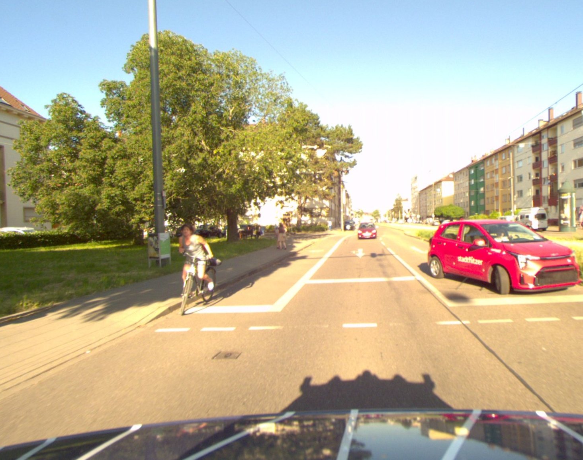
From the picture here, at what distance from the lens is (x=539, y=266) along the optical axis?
5.95 metres

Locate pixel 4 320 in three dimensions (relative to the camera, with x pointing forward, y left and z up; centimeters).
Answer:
(712, 468, -154)

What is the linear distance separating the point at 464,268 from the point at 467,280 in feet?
0.98

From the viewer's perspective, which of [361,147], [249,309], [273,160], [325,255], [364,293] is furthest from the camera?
[361,147]

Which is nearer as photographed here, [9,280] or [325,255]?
[9,280]

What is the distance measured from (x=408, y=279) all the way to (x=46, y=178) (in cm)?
2560

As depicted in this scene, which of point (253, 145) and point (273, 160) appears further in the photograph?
point (273, 160)

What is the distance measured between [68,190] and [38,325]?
2153 cm

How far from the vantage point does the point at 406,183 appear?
51834 millimetres

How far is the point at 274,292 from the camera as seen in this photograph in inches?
358

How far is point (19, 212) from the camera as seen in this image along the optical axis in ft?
157

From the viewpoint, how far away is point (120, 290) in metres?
9.66

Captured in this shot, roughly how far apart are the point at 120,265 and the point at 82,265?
1.78m

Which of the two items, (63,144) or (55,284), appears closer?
(55,284)

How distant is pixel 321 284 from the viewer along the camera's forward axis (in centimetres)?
998

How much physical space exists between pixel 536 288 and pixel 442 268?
2.79 m

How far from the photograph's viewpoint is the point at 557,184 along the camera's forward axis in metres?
49.4

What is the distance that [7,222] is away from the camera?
1820 inches

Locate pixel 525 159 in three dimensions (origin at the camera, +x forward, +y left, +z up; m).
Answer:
(57.54, -41.67, 12.43)

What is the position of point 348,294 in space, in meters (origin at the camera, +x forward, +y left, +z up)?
(8.24, -1.40, -1.49)

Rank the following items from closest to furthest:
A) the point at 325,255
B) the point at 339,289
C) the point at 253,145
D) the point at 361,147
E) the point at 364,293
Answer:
the point at 364,293
the point at 339,289
the point at 325,255
the point at 253,145
the point at 361,147

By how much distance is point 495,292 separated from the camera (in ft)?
23.2

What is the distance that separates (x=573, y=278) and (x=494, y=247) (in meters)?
1.47
